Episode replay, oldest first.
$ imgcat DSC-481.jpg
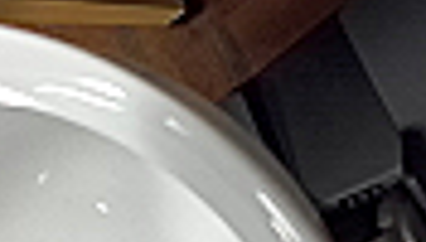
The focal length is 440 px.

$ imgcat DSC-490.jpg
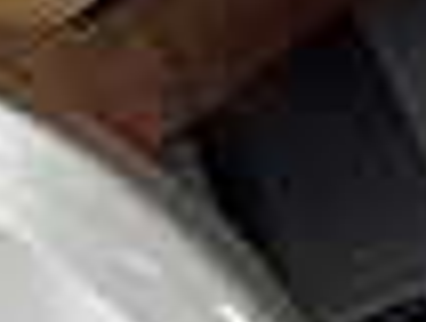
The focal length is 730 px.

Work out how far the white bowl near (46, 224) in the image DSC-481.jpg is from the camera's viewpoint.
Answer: 16.9 centimetres
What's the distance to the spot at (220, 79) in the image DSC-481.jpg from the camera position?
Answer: 104.6 centimetres
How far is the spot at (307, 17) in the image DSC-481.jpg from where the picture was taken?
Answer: 87.4 centimetres
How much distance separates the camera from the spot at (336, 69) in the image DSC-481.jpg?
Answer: 59.3 centimetres
